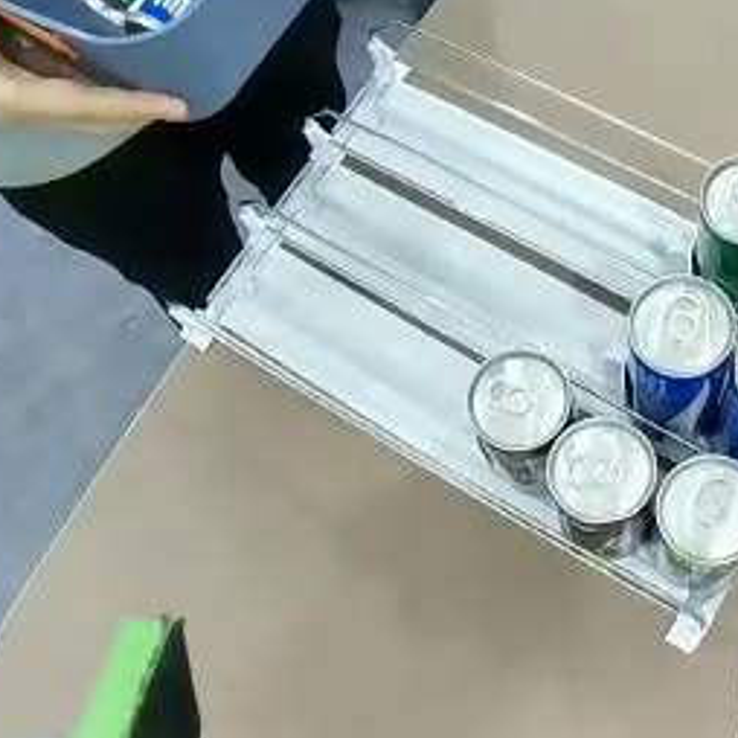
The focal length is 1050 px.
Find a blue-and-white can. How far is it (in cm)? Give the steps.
Location: (684, 323)
Edge pixels: (629, 341), (725, 365)
Size in the image = √((725 - 629)² + (365 - 341)²) = 99 px
Real size ≈ 4.6 cm
Distance = focal length · real size / size in the image = 1050 · 4.6 / 99 = 48.8 cm
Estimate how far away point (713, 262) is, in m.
0.53
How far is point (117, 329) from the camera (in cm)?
171.2
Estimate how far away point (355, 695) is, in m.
0.58
